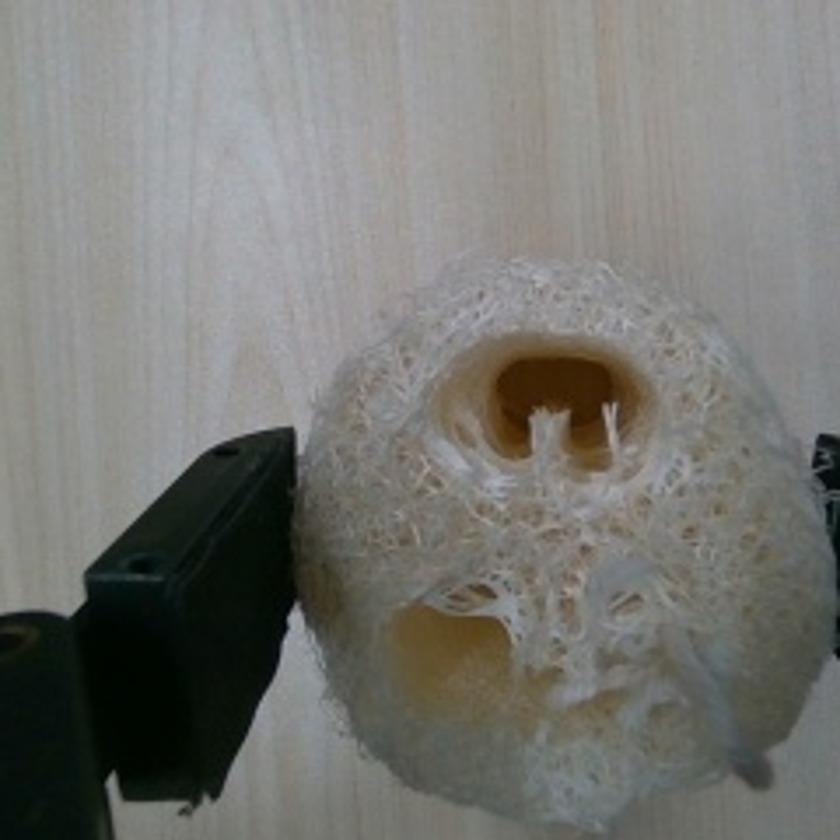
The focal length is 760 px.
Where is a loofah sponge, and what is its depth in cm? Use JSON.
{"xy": [565, 568], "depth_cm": 7.8}
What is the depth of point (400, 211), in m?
0.162
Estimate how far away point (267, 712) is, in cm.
16.6
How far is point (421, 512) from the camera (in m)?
0.081
